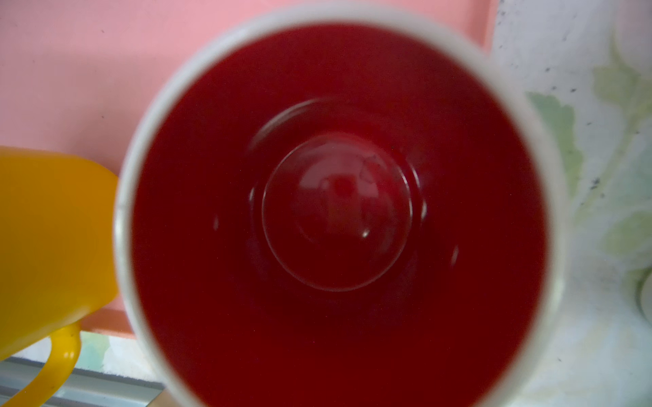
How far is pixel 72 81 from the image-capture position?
0.128 metres

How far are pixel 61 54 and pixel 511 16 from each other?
0.234m

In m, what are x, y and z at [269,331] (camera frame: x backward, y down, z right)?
(-0.086, 0.042, -0.019)

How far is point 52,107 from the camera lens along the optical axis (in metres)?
0.131

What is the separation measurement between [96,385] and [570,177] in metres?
0.312

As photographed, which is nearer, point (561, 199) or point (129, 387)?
point (561, 199)

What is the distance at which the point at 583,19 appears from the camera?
0.343ft

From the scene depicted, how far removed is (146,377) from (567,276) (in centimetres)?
26.1

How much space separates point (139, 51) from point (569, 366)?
28.5cm

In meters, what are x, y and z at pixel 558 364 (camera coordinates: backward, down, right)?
(-0.126, 0.078, 0.133)

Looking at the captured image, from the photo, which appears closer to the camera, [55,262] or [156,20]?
[55,262]

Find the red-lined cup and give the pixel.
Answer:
[339,211]

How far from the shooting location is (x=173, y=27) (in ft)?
0.392

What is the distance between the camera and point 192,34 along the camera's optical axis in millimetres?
119

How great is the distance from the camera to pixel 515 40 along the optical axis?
4.26 inches

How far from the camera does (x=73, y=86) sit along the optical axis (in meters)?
0.128

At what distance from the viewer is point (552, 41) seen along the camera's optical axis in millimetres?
107

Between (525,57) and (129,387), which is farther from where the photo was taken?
(129,387)
